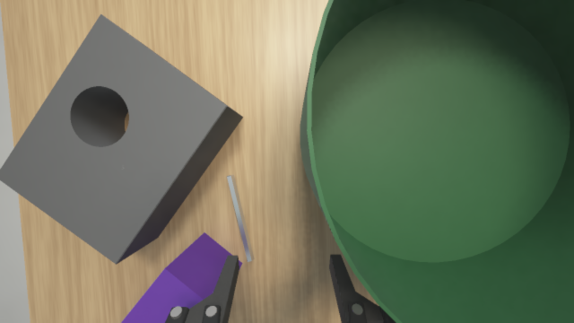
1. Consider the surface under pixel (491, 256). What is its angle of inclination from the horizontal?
90 degrees
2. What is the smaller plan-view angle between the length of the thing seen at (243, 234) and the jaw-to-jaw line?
77 degrees
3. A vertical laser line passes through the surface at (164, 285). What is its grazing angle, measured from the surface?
90 degrees
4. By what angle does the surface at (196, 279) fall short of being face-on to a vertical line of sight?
90 degrees
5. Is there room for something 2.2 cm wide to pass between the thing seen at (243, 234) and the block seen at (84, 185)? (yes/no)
No
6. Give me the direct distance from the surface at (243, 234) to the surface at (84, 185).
9.8 cm
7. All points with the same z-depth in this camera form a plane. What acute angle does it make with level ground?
3 degrees
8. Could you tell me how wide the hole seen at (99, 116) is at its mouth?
3.4 cm
